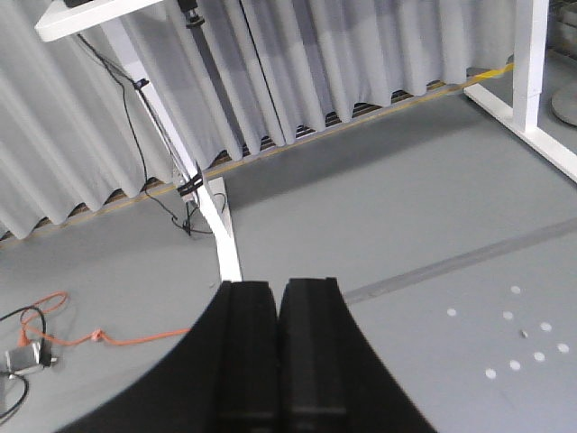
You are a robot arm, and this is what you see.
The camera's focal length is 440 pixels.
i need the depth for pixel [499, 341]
100.2 cm
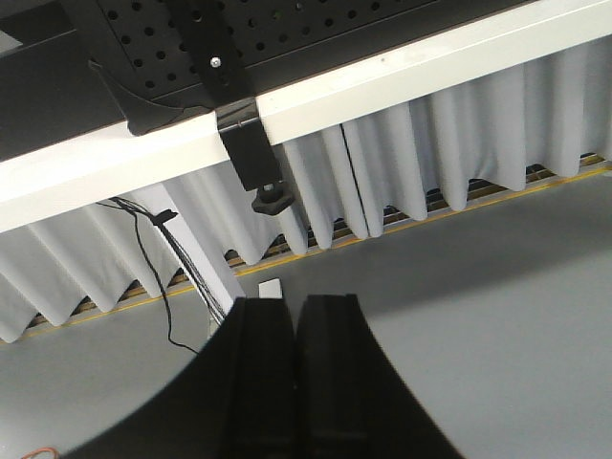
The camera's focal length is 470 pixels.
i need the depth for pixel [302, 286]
134.4 cm
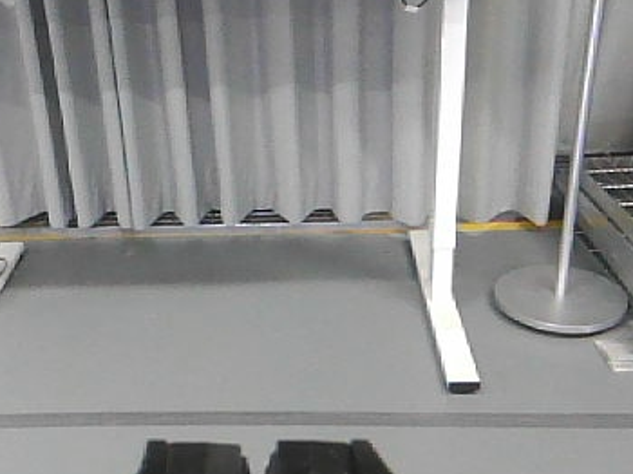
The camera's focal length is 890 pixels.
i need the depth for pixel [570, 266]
215.1 cm
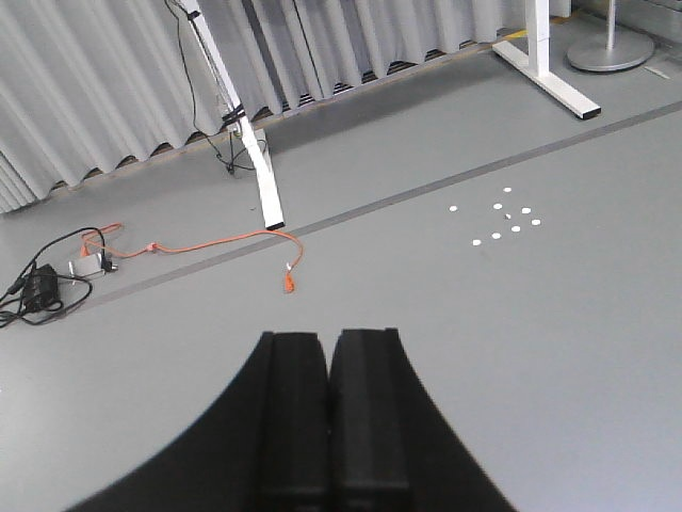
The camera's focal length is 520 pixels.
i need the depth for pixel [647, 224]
129.0 cm
